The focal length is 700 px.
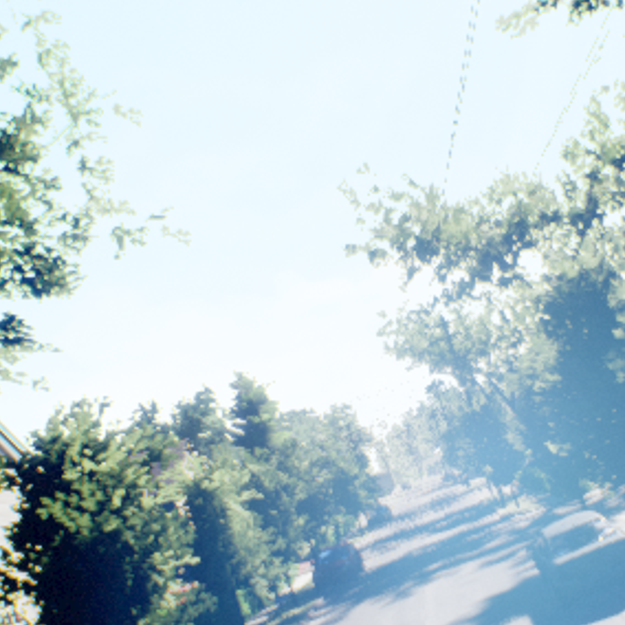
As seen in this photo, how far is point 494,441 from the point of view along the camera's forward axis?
3740 cm

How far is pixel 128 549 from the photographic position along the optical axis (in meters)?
13.4

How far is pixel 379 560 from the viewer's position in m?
35.3

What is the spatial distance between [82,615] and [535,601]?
9877mm

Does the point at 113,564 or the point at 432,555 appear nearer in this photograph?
the point at 113,564

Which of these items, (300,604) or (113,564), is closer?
(113,564)

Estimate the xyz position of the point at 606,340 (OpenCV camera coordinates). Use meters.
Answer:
(5.77, 0.54, 13.07)

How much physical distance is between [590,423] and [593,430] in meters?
0.43

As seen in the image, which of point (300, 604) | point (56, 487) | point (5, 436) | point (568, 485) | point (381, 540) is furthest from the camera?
point (381, 540)

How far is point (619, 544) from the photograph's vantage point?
13.6m

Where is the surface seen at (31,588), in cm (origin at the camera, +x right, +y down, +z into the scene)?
(-528, 538, 1413)

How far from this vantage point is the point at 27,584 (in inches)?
545

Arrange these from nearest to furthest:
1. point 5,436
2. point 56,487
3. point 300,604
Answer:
point 56,487
point 300,604
point 5,436

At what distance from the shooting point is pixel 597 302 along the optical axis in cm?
1303

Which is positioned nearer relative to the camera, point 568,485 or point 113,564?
point 113,564

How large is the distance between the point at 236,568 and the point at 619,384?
1330 centimetres

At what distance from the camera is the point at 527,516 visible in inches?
1270

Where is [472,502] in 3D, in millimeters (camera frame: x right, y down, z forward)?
(12408, 14846, 52097)

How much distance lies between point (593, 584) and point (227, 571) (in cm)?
1192

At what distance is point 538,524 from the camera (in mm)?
27885

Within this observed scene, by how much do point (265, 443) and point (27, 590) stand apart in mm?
38731

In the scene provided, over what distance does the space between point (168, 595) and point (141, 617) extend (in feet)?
1.98

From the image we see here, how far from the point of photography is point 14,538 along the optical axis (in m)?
13.6
